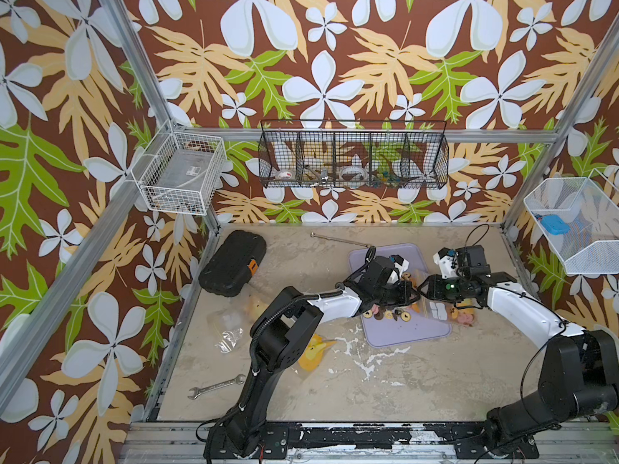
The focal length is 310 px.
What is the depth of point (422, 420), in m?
0.795
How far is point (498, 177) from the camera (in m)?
1.105
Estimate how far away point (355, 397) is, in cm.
82.9
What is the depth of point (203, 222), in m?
1.208
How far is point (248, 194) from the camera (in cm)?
115.4
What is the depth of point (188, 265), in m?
1.087
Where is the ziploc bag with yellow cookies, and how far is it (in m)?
(223, 322), 0.935 m
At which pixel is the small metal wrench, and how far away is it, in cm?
(198, 390), 82.7 cm
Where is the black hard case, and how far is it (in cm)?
(236, 260), 103.8 cm
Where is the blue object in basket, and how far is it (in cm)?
(553, 224), 86.5 cm
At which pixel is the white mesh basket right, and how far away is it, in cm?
(606, 233), 78.6 cm
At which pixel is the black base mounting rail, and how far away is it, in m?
(469, 440), 0.755 m
